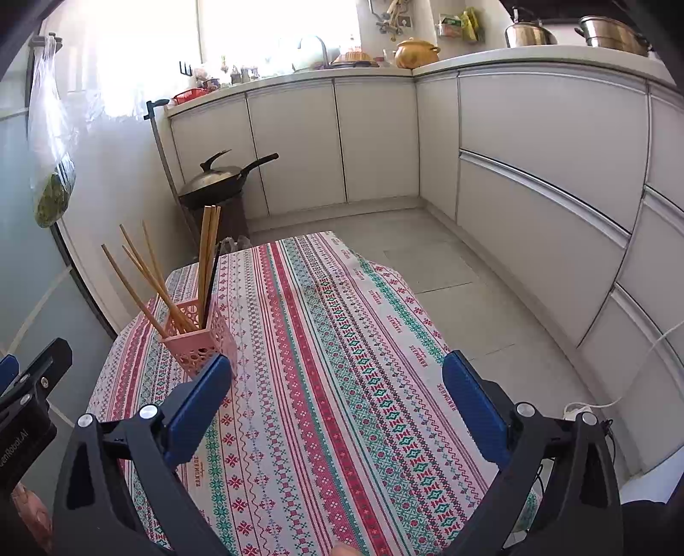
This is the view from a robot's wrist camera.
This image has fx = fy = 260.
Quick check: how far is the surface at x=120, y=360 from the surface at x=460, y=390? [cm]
55.5
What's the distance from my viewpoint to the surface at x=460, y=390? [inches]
3.6
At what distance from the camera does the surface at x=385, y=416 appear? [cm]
27.4
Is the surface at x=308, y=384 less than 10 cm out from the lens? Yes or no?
No.
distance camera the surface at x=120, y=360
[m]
0.366
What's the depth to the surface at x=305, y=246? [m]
0.613
